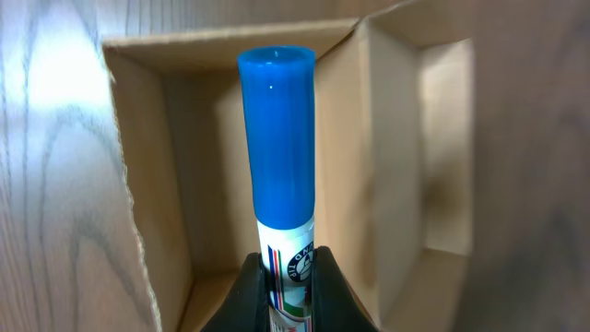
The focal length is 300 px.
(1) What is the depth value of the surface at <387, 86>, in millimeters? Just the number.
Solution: 194
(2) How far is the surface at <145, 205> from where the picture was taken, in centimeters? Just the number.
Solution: 18.3
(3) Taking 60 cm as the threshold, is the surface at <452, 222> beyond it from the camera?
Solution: no
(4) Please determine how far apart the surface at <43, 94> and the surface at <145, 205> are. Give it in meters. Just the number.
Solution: 0.143
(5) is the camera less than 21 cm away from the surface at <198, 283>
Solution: no
